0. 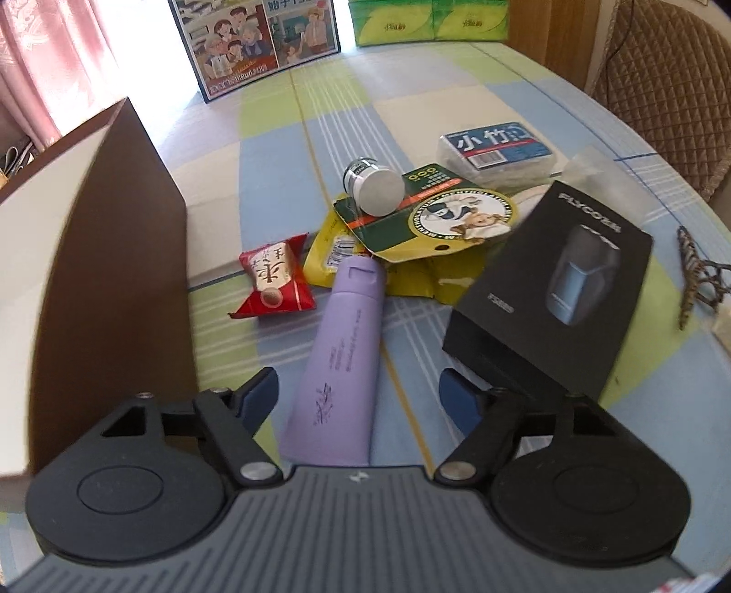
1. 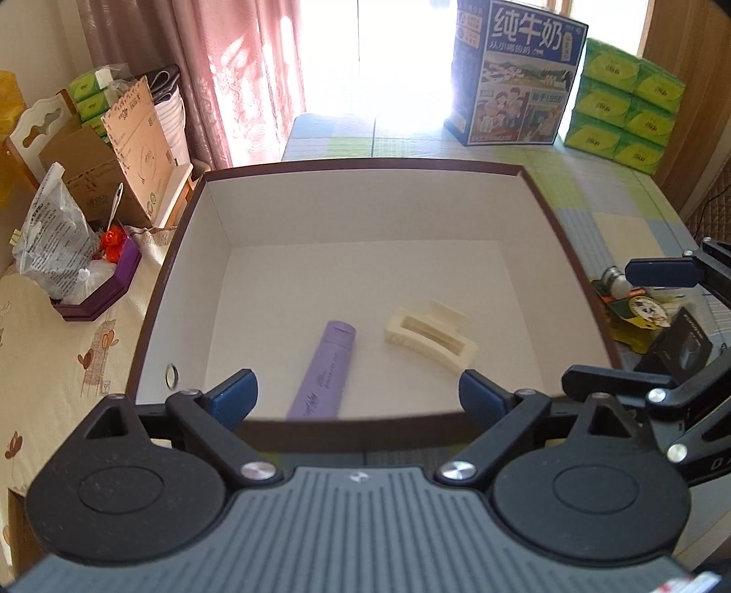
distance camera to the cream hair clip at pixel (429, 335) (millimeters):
312
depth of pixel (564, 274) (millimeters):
258
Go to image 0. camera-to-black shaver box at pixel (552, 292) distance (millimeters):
138
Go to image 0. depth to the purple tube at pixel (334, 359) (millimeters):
162
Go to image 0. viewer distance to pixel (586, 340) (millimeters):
123
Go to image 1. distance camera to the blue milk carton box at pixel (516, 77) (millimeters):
439
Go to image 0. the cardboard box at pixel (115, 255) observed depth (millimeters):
129
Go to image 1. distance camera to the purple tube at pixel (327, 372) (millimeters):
289
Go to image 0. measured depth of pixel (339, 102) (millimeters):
339
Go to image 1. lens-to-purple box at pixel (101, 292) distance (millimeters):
659
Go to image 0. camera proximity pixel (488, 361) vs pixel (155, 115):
pixel (488, 361)
